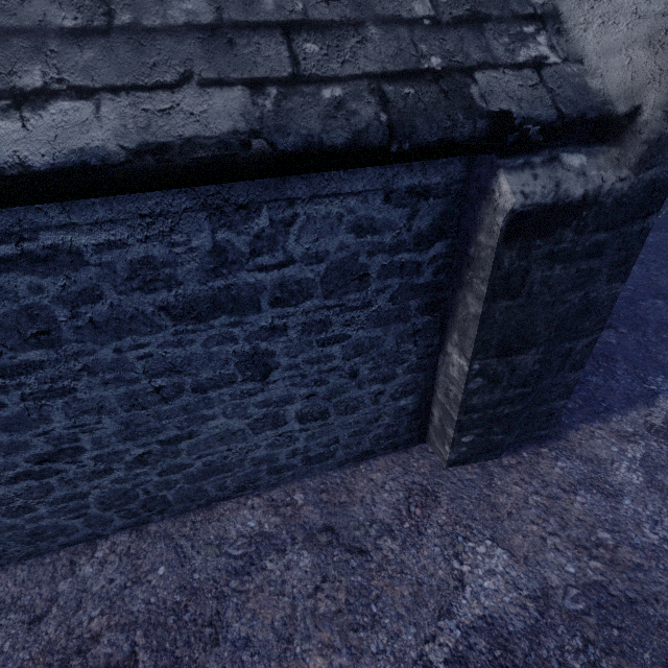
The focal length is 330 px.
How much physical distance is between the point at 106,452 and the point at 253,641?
1.67 m

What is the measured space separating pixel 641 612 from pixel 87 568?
417cm

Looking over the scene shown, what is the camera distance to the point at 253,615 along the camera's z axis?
2.42 meters

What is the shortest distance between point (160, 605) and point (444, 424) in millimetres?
2682

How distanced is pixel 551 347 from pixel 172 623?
11.4 feet

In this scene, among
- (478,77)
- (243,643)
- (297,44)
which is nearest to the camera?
(297,44)

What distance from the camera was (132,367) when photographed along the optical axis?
2127 mm

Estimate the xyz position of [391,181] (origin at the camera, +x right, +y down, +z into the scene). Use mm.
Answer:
(340, -896, 1958)

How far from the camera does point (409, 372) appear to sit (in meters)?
2.87

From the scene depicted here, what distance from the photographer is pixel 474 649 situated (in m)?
2.21

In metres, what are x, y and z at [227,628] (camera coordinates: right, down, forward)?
(-0.76, 2.09, 2.37)

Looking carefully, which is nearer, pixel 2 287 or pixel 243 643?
pixel 2 287

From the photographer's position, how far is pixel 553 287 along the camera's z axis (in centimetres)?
224

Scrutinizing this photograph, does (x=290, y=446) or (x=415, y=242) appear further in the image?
(x=290, y=446)

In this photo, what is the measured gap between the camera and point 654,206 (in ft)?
7.03

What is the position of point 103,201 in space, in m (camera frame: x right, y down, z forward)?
(-1.13, -0.65, 1.64)

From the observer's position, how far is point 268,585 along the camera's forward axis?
2570 mm

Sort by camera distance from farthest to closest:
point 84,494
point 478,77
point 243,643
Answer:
point 84,494, point 243,643, point 478,77

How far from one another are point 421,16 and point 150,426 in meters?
3.09

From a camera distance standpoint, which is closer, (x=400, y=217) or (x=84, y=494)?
(x=400, y=217)

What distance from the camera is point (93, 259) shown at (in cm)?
173

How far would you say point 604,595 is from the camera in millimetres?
2400

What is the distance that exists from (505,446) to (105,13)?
4.15 m
